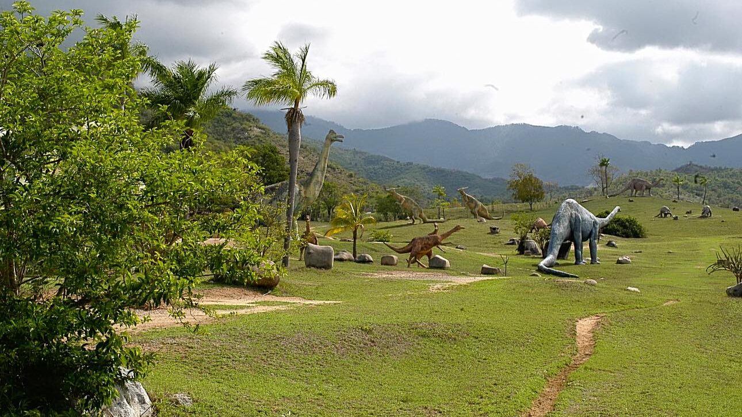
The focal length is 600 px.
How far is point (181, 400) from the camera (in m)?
8.47
